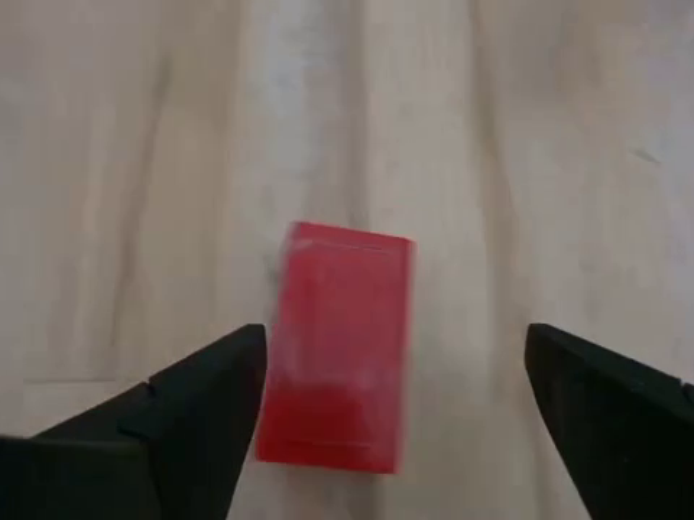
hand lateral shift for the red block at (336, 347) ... Left: 1.4 cm.
